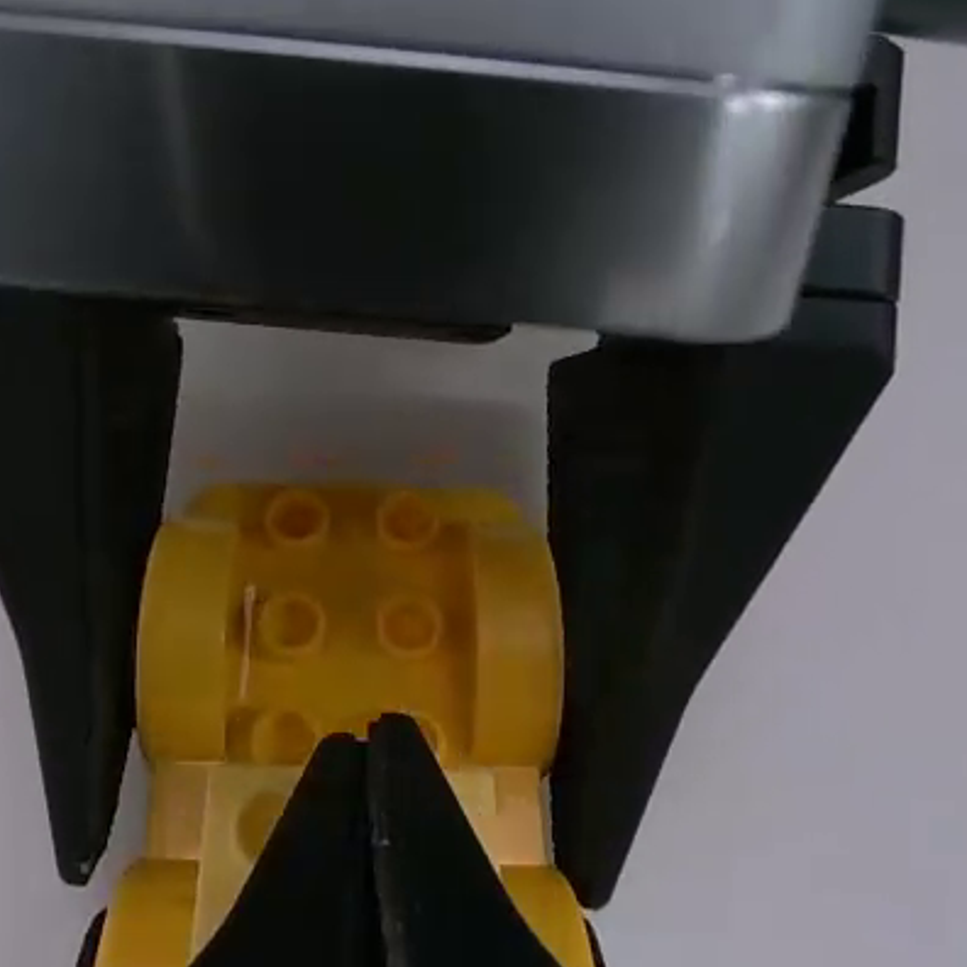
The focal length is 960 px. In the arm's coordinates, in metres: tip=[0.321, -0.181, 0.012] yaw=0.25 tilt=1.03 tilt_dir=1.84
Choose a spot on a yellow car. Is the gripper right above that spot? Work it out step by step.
Yellow car: pixel (345, 623)
Where the gripper would land: (375, 863)
Offset right in the picture ≈ -0.003 m
Offset up in the picture ≈ 0.024 m
Picture right, in the arm's axes = (cos(yaw), sin(yaw)) = (cos(0.25), sin(0.25)) = (0.969, 0.247)
Picture up, in the arm's axes = (-sin(yaw), cos(yaw)) = (-0.247, 0.969)
Move = offset right × picture right + offset up × picture up = -0.003 × (0.969, 0.247) + 0.024 × (-0.247, 0.969) = (-0.009, 0.023) m
Target = tip + move = (0.321, -0.181) + (-0.009, 0.023) = (0.312, -0.158) m
Length of the move = √((-0.009)² + 0.023²) = 0.025 m
Lined up (within 0.02 m)? 0.025 ≥ 0.02, so no
